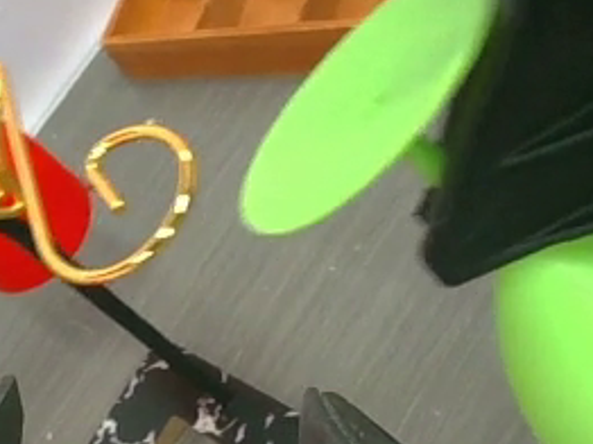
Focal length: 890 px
Quick one: depth of the surface at (265,379) in millimeters? No need to be exact. Digits only.
Answer: 552
Depth-wise, the surface at (508,282) or the surface at (250,347): which comes first?
Answer: surface at (508,282)
How far from the camera would you say the surface at (440,320) is in millimeters? No need to be exact. Digits only.
Answer: 531
Tell me the distance from the viewpoint to the surface at (467,313). Use millimeters. No need to be exact. Digits only.
Answer: 528
Please verify whether the lens is less than 1000 mm from the surface at (426,429). Reply YES or NO.
Answer: YES
What depth does the camera see the surface at (406,390) at in millimeters? No need to be exact. Digits only.
Answer: 515
Give an estimate of the distance between the surface at (440,320) and the surface at (467,313). Use millimeters. No need to be exact. Digits only.
Answer: 16
